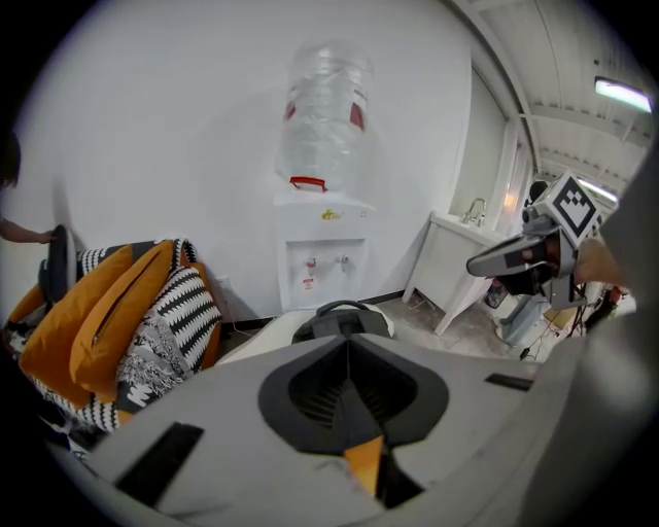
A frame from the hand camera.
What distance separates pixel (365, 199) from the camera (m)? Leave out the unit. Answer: 0.757
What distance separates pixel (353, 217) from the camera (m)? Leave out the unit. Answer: 0.428
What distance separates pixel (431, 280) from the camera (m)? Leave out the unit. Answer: 1.074
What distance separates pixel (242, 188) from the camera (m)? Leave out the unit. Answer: 0.526
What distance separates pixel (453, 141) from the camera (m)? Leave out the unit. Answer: 0.776
